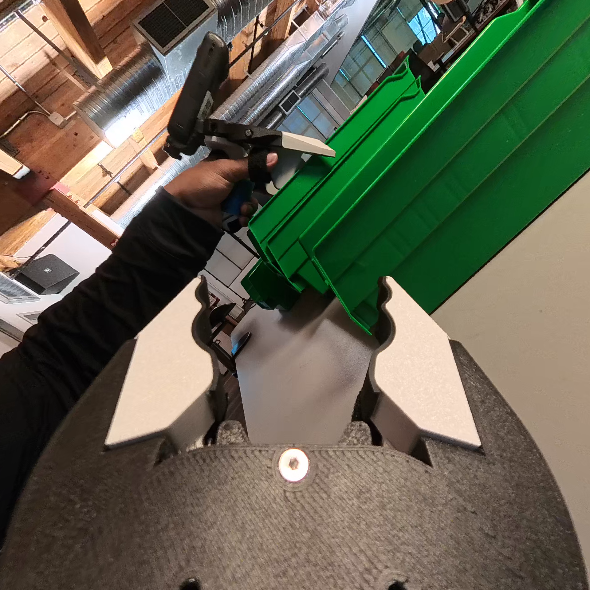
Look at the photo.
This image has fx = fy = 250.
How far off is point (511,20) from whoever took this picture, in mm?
201 millimeters.
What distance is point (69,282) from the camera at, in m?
3.760 meters.
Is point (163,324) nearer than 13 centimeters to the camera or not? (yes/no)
Yes.
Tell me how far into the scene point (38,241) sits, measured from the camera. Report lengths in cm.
347.8 centimeters.
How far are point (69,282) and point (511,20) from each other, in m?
5.065 meters.
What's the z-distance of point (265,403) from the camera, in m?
0.302 meters.
